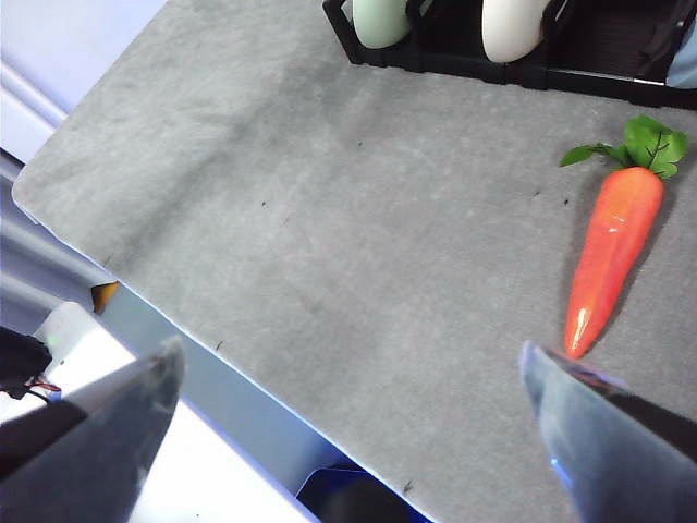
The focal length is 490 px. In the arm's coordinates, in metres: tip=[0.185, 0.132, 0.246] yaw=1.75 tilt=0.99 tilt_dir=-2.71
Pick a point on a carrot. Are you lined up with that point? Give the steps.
Carrot: pixel (610, 255)
Spot straight below the gripper: (479, 487)
Offset right in the image ≈ 0.108 m
Offset up in the image ≈ 0.133 m
Image right, in the arm's axes = (cos(yaw), sin(yaw)) = (cos(1.75), sin(1.75)) = (-0.178, 0.984)
Image up, in the arm's axes = (-sin(yaw), cos(yaw)) = (-0.984, -0.178)
Move = offset right × image right + offset up × image up = 0.108 × (-0.178, 0.984) + 0.133 × (-0.984, -0.178) = (-0.150, 0.083) m
New position = tip + move = (0.185, 0.132) + (-0.150, 0.083) = (0.035, 0.215) m
Distance to move = √((-0.150)² + 0.083²) = 0.171 m
Lined up (within 0.02 m)? 0.171 ≥ 0.02, so no
